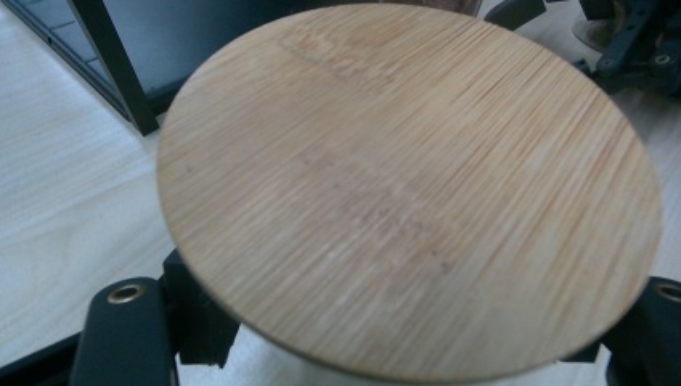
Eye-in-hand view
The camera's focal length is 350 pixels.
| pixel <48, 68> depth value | 21.4cm |
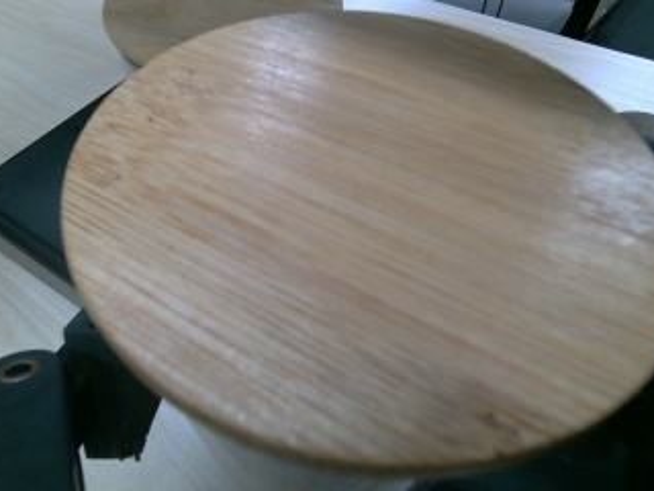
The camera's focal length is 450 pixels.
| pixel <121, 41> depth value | 10.9cm |
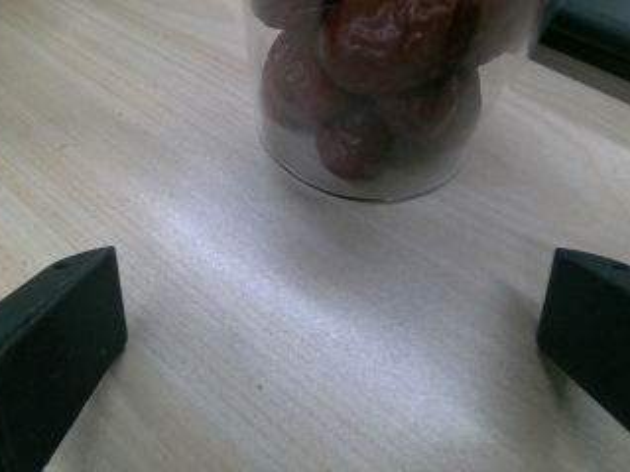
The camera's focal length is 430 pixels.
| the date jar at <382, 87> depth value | 8.2cm |
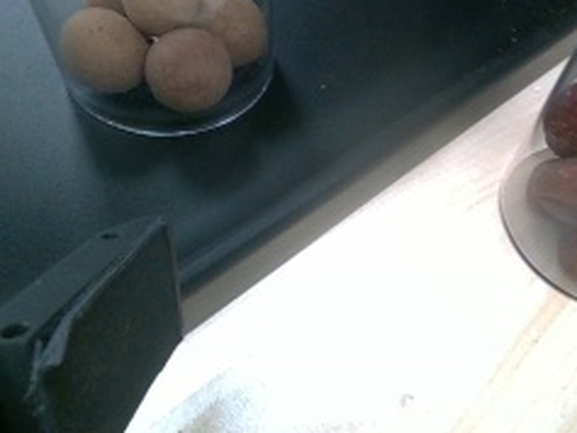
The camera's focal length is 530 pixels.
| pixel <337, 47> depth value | 18.4cm |
